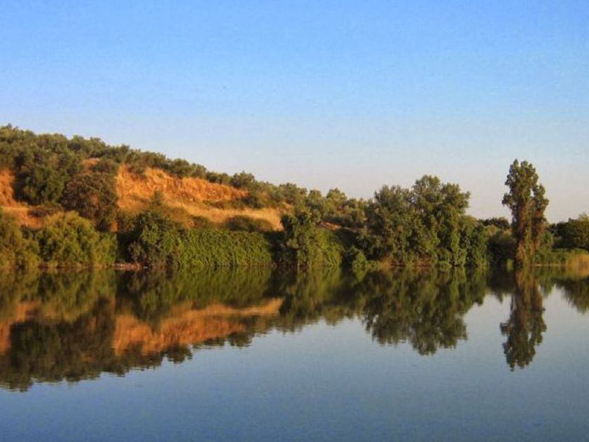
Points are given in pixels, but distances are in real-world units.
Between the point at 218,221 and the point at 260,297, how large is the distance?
85.1 ft

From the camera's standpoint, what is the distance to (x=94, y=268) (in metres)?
42.7

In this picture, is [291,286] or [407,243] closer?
[291,286]

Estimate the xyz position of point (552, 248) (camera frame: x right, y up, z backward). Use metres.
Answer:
(24.12, -2.55, -67.07)

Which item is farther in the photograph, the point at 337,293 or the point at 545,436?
the point at 337,293

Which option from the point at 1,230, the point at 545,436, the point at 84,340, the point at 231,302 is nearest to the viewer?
the point at 545,436

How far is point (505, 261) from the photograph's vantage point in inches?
2421

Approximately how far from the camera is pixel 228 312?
24.3 meters

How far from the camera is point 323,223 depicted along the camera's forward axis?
6190 centimetres

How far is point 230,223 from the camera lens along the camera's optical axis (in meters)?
54.8

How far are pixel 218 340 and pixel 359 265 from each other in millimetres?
34987

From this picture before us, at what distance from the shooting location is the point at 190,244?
4799 cm

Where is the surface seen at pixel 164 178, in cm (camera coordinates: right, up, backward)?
(-1065, 344, -5952)

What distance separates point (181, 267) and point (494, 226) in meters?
40.2

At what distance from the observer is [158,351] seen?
16719 millimetres

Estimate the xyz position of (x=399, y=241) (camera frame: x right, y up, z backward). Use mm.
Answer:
(7982, -1544, -54857)

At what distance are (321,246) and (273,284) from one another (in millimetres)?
15745

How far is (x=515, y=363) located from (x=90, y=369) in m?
9.07

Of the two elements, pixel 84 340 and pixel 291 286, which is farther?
pixel 291 286

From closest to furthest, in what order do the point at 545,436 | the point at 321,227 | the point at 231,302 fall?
the point at 545,436
the point at 231,302
the point at 321,227

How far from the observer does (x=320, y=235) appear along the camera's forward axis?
52002 mm

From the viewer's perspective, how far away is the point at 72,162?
51.3 meters

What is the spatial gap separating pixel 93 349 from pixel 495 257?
5050 centimetres
